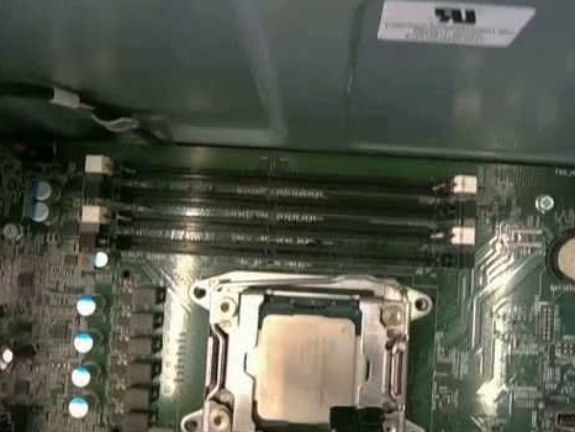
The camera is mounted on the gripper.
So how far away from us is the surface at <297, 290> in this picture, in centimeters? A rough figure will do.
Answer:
20 cm
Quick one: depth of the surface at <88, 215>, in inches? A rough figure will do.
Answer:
8 in
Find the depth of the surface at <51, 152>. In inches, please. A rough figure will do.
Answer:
9 in
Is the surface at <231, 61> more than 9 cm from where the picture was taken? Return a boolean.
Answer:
true
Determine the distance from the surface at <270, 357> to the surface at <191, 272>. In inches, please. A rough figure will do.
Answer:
2 in
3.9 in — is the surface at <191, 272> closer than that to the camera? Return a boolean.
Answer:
false
